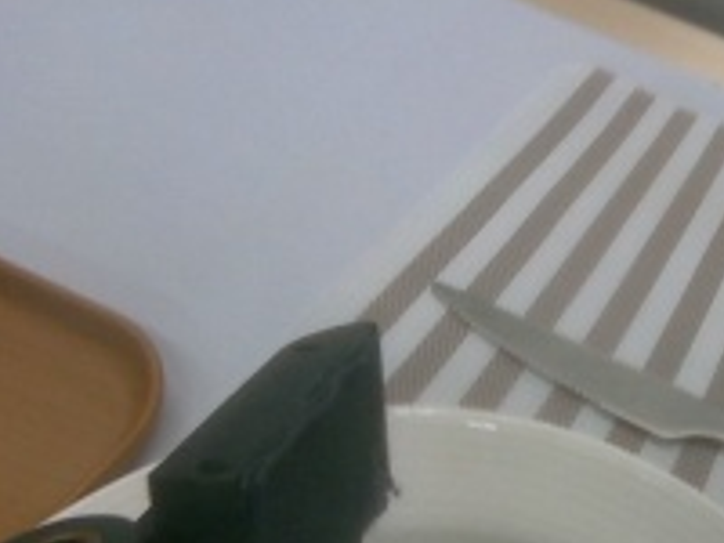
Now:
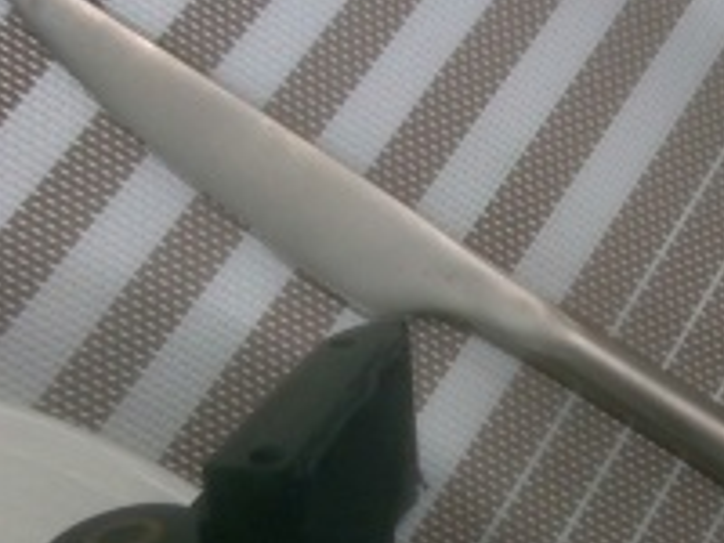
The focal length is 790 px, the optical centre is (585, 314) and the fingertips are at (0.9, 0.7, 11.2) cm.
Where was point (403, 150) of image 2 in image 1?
[656, 363]
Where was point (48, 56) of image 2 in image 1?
[469, 327]
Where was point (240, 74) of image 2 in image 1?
[566, 331]
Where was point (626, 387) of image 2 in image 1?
out of view
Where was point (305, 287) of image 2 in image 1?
[624, 428]
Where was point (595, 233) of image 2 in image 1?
out of view
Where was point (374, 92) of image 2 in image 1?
[635, 336]
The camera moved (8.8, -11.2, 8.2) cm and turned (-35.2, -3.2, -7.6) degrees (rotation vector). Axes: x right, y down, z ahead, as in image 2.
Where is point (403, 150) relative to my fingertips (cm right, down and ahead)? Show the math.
In image 1: (656, 363)
Lens distortion: small
Corrected for the turn = (656, 363) rotated by (35.2, 3.2, 7.6) degrees = (747, -158)
Parallax in x = 747 - 403 = 344 px
Pixels from centre = 747 - 585 = 162 px
Depth = (focal length * move right - pixels from centre * move ahead) / parallax = (790 * 8.8 - 162 * 8.2) / 344 = (6952 - 1328.4) / 344 = 5623.6 / 344 = 16.3 cm
Right of the camera = (x - centre x) * depth / focal length = (403 - 585) * 16.3 / 790 = -3.8 cm
Down from the camera = (y - centre y) * depth / focal length = (150 - 314) * 16.3 / 790 = -3.4 cm
Offset = (right, down, depth) - fingertips = (-3.8, -3.4, 16.3) - (0.9, 0.7, 11.2) = (-4.7, -4.1, 5.1) cm
Between the fingers? no
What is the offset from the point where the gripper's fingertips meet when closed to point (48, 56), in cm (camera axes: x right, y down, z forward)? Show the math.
In image 1: (469, 327)
Lens distortion: small
Corrected for the turn = (469, 327) rotated by (35.2, 3.2, 7.6) degrees = (532, -238)
Parallax in x = 532 - 48 = 484 px
Pixels from centre = 532 - 585 = -53 px
Depth = (focal length * move right - pixels from centre * move ahead) / parallax = (790 * 8.8 - (-53) * 8.2) / 484 = (6952 - (-434.6)) / 484 = 7386.6 / 484 = 15.3 cm
Right of the camera = (x - centre x) * depth / focal length = (48 - 585) * 15.3 / 790 = -10.4 cm
Down from the camera = (y - centre y) * depth / focal length = (56 - 314) * 15.3 / 790 = -5.0 cm
Offset = (right, down, depth) - fingertips = (-10.4, -5.0, 15.3) - (0.9, 0.7, 11.2) = (-11.3, -5.7, 4.1) cm
Between the fingers? no
